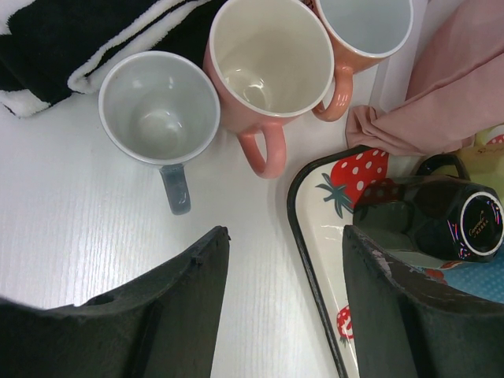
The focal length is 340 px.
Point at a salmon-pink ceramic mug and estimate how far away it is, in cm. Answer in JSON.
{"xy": [268, 66], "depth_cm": 28.5}
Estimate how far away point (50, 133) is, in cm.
25.4
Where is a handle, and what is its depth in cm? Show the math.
Pixel: (328, 114)
Edge pixels: (324, 120), (351, 68)
Span in pixels = √((351 − 324)² + (120 − 68)²) = 59 px
True span ≈ 4.3 cm
Depth = focal length × true span / span in pixels = 340 × 4.3 / 59 = 24.8 cm
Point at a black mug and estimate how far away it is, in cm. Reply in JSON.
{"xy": [439, 209], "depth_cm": 24.8}
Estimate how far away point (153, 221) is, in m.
0.276
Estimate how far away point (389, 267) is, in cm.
9.6
